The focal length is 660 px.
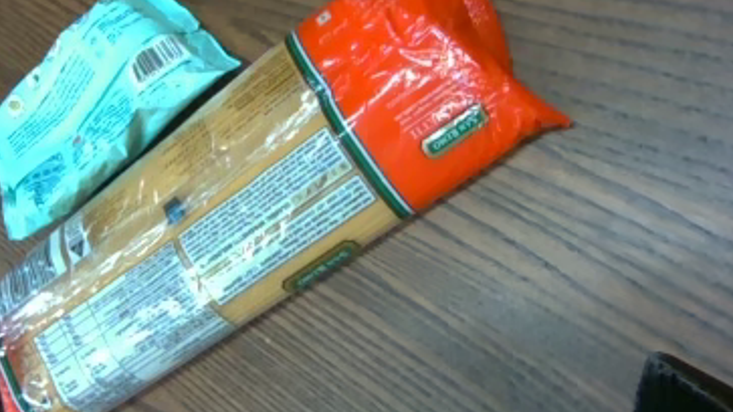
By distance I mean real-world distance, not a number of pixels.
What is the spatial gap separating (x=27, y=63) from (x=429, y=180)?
0.819 ft

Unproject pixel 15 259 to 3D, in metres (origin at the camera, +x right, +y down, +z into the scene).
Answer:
(-0.184, 0.028, 0.331)

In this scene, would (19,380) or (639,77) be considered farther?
(19,380)

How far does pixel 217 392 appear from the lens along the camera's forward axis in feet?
0.914

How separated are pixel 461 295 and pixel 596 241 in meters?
0.051

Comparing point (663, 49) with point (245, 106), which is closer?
point (663, 49)

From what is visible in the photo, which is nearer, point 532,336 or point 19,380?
point 532,336

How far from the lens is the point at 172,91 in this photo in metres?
0.279

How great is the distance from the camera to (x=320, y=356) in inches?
10.39

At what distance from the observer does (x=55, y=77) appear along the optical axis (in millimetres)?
299

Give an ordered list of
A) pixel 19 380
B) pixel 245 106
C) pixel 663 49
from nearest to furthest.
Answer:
pixel 663 49 → pixel 245 106 → pixel 19 380

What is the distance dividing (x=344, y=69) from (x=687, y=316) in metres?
0.139

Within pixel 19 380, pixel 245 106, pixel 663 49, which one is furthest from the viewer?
pixel 19 380

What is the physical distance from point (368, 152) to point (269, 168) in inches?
1.52

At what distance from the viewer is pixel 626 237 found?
22.9cm

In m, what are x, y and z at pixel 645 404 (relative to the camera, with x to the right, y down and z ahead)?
(0.039, 0.028, 0.099)

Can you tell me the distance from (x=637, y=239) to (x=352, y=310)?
106 millimetres

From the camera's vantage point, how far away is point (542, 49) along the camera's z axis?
0.246 m

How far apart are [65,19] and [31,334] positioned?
0.566 ft

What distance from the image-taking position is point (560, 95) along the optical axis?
0.792ft

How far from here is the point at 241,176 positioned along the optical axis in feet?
0.809

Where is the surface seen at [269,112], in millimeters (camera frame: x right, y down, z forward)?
(-37, -36, 246)

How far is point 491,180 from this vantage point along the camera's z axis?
24.7 centimetres
